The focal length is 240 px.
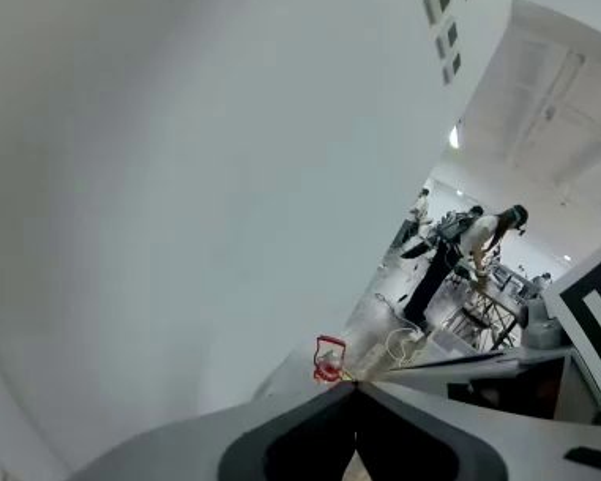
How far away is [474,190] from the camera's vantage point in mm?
4552

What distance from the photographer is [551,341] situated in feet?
0.254

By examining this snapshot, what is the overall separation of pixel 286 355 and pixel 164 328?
56.4 cm

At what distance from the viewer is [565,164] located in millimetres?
2761

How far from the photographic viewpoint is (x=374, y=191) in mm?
658

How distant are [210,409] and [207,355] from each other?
0.916 ft

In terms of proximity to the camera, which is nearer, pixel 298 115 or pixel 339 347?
pixel 298 115

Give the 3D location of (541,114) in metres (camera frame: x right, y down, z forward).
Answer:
(3.653, -2.188, 2.401)

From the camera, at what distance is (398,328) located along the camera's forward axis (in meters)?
2.068

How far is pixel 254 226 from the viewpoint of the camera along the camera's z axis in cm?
40.5

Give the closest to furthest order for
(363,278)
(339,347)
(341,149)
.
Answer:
(341,149) → (339,347) → (363,278)

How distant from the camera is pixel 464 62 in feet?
1.976

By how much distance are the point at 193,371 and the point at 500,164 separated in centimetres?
625.4

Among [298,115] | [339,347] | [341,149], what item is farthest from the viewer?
[339,347]

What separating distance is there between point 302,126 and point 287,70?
0.295 ft

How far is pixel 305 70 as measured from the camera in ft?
0.998

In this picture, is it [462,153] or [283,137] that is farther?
[462,153]

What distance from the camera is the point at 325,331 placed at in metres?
1.024

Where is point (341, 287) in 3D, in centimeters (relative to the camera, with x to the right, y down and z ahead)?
(15.2, 17.9, 87.6)

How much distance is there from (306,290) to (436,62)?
733mm

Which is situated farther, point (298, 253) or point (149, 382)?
point (298, 253)

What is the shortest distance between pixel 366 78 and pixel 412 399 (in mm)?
486

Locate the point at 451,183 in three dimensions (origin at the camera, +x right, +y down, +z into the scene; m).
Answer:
(3.458, -1.420, 4.812)
